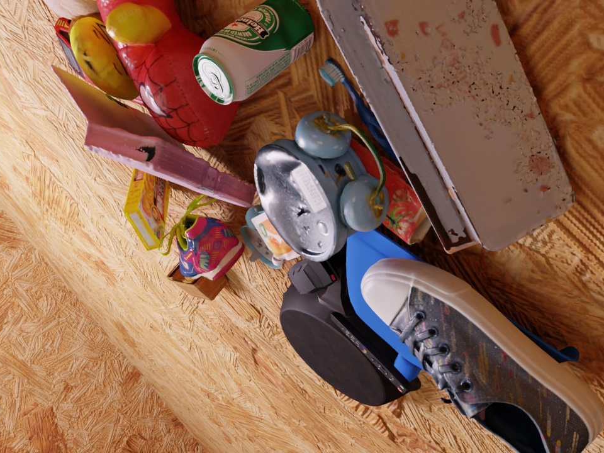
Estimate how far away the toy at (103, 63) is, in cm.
61.0
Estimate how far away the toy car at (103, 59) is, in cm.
71.5
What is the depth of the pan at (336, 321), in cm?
78.7
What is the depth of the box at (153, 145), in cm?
65.4
